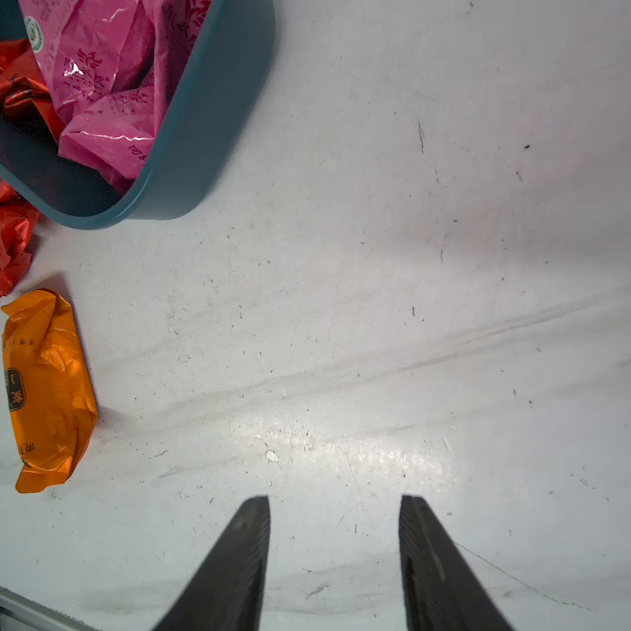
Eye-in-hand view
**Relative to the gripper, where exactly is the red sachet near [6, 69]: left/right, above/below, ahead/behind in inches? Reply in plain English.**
7.5 inches to the left, 4.5 inches up and 6.8 inches forward, gripper frame.

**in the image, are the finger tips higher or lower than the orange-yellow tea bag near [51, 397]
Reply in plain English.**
The finger tips are lower in the image.

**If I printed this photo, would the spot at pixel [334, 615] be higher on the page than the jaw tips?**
No.

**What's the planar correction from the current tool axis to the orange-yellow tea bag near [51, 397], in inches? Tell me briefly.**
You'd move 8.1 inches to the left and 2.9 inches down.

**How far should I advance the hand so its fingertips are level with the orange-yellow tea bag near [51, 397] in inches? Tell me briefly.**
5.4 inches or so.

